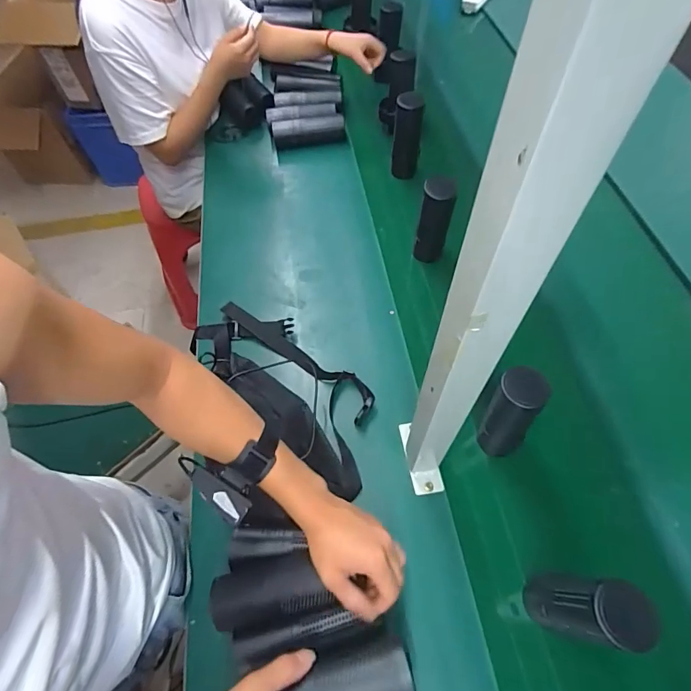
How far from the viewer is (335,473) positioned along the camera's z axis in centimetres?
60.1

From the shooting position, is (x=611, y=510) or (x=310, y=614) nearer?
(x=310, y=614)

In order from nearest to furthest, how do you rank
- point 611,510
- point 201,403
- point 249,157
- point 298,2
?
point 201,403 → point 611,510 → point 249,157 → point 298,2

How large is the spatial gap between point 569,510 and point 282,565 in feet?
1.34

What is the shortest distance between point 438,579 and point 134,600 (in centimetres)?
34.0

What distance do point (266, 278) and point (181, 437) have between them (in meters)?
0.42

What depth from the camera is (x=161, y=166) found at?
106.8 cm

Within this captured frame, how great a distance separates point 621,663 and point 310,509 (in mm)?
421

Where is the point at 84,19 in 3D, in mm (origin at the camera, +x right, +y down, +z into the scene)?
(-508, -634, 784)

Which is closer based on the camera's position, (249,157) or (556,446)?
(556,446)

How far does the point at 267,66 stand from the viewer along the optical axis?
3.653ft

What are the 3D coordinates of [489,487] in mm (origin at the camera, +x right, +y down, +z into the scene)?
(217, 214, 669)

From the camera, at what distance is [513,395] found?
1.646 feet

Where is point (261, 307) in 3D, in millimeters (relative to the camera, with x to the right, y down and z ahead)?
(-150, -69, 744)

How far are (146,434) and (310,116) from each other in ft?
2.57

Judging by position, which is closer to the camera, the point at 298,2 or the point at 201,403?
the point at 201,403

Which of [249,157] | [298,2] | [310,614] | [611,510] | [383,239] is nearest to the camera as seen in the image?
[310,614]

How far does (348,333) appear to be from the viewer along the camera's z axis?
72.1 cm

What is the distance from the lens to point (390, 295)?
30.00 inches

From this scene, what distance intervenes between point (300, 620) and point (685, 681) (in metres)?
0.42

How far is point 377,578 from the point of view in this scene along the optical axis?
430mm

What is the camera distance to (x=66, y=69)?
1646mm

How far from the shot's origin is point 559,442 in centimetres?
66.4
